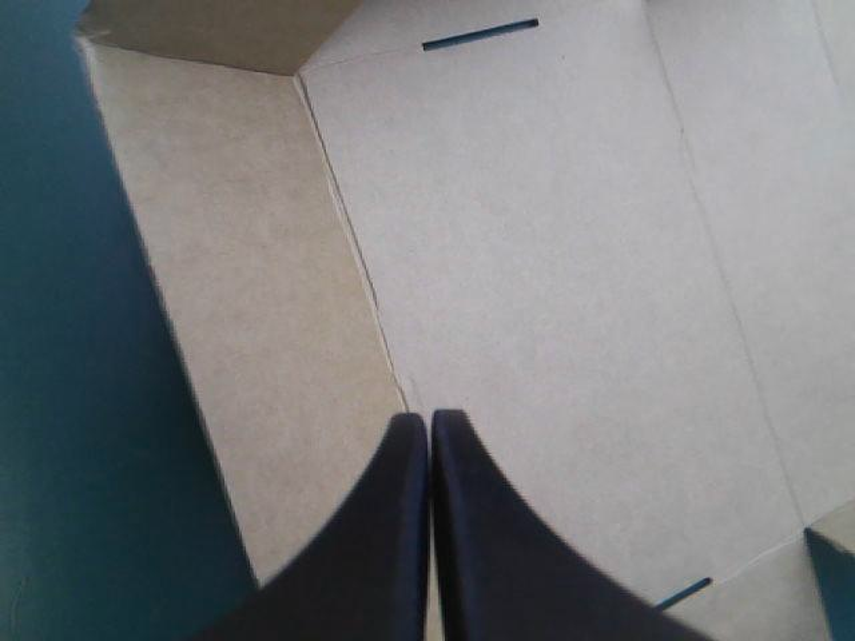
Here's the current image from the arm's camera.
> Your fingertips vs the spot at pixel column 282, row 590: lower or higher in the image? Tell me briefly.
The fingertips are higher in the image.
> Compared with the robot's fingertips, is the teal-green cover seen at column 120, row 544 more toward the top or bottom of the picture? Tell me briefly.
The teal-green cover seen at column 120, row 544 is nearer the bottom of the picture than the robot's fingertips.
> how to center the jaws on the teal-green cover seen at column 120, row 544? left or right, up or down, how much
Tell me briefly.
Adjust 11.2 cm left and 10.4 cm down.
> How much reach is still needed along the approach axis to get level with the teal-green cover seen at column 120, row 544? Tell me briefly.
9.6 cm ahead.
